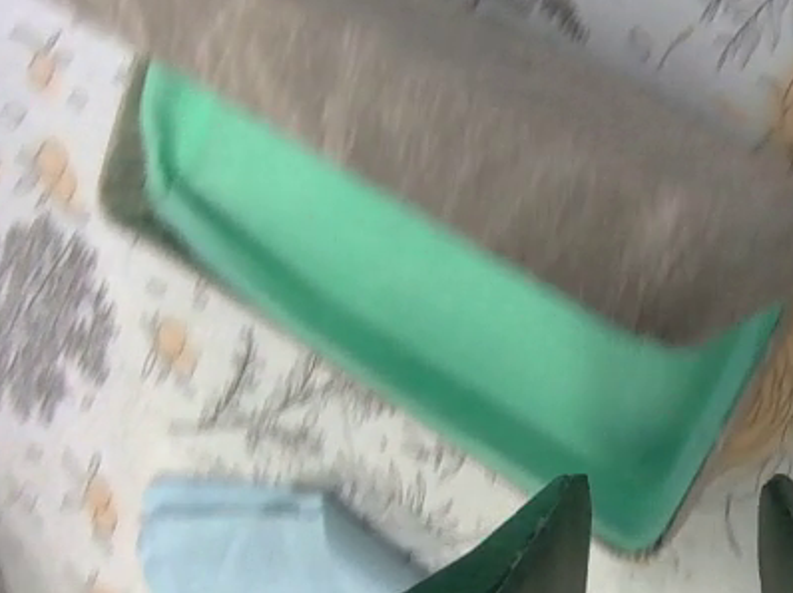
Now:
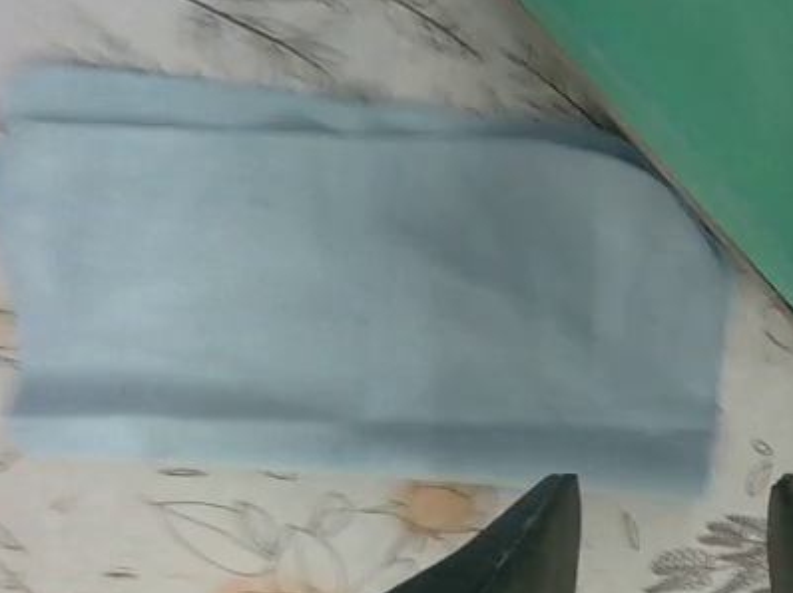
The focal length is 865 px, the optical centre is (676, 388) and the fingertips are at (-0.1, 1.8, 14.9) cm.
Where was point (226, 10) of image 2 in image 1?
[264, 427]
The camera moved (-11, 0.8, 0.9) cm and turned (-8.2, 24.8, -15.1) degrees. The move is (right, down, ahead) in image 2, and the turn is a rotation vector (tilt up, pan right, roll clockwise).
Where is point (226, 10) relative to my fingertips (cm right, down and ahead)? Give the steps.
Match in image 1: (264, 427)
Lens distortion: small
With the camera's turn undone = (264, 427) rotated by (8.2, -24.8, 15.1) degrees = (-347, 72)
Parallax in x = -347 − 226 = -573 px
Pixels from centre = -347 − 676 = -1023 px
Depth = (focal length × move right − pixels from centre × move ahead) / parallax = (865 × (-11) − (-1023) × 0.9) / (-573) = (-9515 − (-920.7)) / (-573) = -8594.3 / (-573) = 15.0 cm
Right of the camera = (x − centre x) × depth / focal length = (226 − 676) × 15.0 / 865 = -7.8 cm
Down from the camera = (y − centre y) × depth / focal length = (10 − 388) × 15.0 / 865 = -6.6 cm
From the fingertips = (right, down, depth) − fingertips = (-7.8, -6.6, 15.0) − (-0.1, 1.8, 14.9) = (-7.7, -8.4, 0.1) cm
Would closing now pinch that exact spot? no
